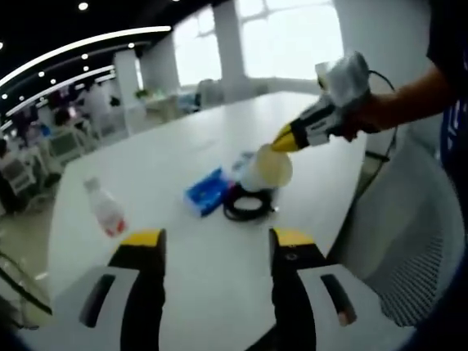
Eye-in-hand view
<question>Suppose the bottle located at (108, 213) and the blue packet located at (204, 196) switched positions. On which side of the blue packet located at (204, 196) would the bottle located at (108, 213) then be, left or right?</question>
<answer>right</answer>
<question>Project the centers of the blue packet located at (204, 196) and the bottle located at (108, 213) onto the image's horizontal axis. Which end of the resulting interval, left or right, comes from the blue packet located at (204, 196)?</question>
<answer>right</answer>
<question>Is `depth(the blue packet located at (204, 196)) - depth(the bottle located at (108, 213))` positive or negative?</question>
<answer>positive</answer>
